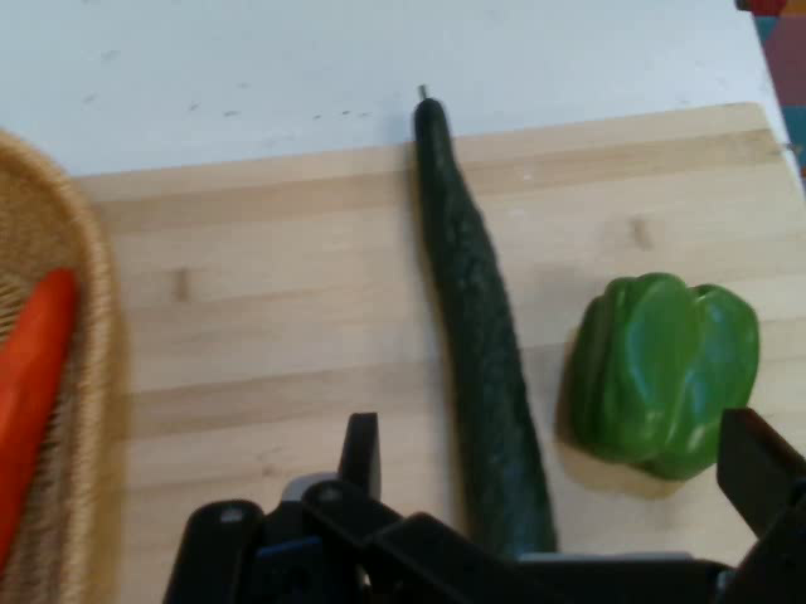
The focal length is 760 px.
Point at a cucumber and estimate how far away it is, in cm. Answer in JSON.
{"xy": [508, 502], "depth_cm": 31.8}
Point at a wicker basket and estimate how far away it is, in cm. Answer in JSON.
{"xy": [48, 225], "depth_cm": 38.4}
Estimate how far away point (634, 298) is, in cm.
34.2
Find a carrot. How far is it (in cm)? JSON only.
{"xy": [34, 349], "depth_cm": 35.5}
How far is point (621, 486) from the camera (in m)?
0.360
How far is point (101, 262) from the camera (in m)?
0.330
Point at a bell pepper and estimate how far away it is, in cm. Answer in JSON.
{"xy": [664, 357], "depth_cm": 33.1}
